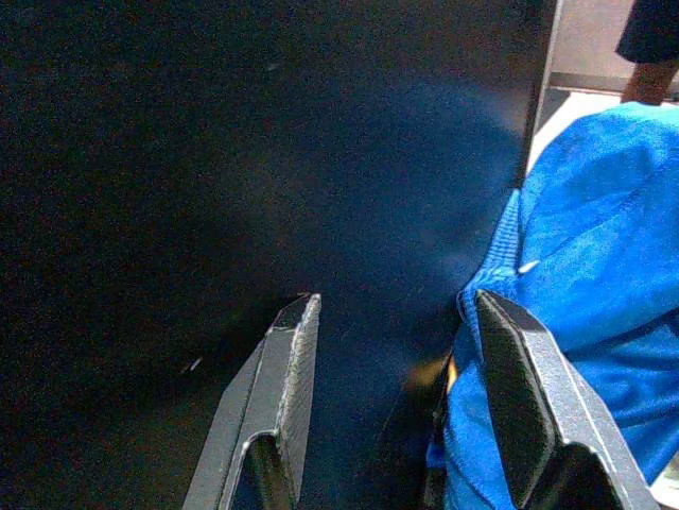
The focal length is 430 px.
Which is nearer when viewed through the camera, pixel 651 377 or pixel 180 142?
pixel 180 142

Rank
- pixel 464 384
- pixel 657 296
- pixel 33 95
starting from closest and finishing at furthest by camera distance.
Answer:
1. pixel 33 95
2. pixel 657 296
3. pixel 464 384

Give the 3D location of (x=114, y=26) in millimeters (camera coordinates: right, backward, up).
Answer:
(-35, -66, 36)

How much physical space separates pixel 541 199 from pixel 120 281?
0.28 m

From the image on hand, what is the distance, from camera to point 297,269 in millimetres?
114

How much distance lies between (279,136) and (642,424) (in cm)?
21.4

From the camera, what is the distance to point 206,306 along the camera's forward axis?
95 millimetres

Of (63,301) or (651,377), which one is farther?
(651,377)

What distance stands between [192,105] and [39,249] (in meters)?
0.04

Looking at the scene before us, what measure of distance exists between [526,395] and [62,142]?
87 millimetres

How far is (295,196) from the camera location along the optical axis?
0.10m

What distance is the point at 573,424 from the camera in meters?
0.07

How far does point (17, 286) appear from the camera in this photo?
6.6cm

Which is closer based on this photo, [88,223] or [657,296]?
[88,223]

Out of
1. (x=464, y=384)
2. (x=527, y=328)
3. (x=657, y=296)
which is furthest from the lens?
(x=464, y=384)

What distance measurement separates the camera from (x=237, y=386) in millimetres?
77

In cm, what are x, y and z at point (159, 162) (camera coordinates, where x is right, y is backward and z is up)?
(-3.2, -7.7, 1.7)

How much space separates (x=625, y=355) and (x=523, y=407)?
0.16 meters

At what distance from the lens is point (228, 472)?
63 mm

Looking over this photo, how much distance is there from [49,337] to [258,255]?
0.04 metres

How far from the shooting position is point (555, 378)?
0.245ft

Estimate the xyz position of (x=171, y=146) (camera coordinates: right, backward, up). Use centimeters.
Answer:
(-3.0, -7.7, 2.0)

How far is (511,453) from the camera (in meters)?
0.08
